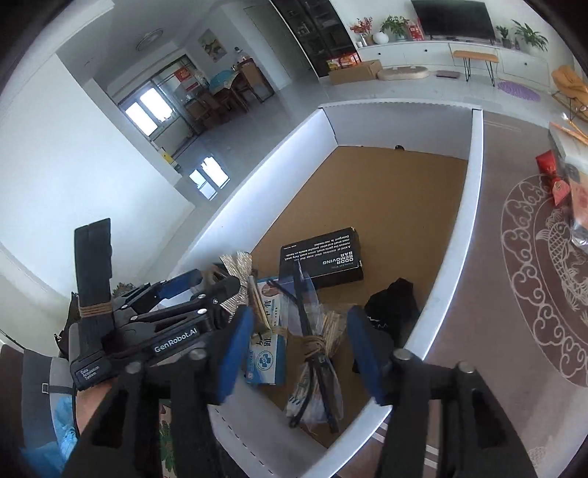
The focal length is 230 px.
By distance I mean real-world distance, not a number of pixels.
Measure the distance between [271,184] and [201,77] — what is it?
5.13 meters

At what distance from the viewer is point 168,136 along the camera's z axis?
151.47 inches

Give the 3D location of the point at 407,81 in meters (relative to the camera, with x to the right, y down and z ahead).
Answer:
(1.154, -1.770, 1.652)

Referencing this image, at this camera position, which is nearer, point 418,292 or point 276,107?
point 418,292

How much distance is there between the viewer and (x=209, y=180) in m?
2.30

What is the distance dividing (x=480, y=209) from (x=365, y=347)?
301mm

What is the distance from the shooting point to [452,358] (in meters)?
0.18

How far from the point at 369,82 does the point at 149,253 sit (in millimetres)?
3012

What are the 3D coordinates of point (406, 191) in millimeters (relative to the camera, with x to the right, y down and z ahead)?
(160, -88, 297)

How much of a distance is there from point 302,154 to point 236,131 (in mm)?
3229

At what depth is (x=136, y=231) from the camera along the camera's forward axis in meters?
1.69

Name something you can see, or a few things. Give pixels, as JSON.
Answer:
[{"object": "carton", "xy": [266, 353]}, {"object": "patterned brown mat", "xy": [533, 257]}, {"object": "black cloth", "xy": [393, 305]}]

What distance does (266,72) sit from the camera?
10.549 feet

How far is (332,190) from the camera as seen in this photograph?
368mm

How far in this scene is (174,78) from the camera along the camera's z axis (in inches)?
131.45

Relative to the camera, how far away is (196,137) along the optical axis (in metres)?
4.05

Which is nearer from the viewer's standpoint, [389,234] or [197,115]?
[389,234]

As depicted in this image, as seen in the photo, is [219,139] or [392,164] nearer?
[392,164]
